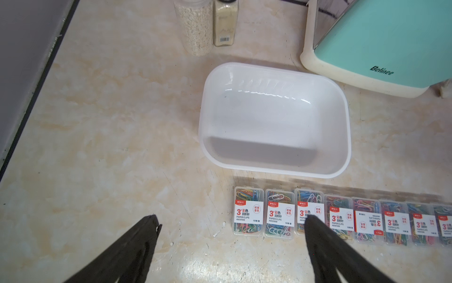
* **left or right from the jaws to the box at pixel (268, 170):** right
* **forward reach from fingertips to the box at pixel (268, 170):** 14.8 cm
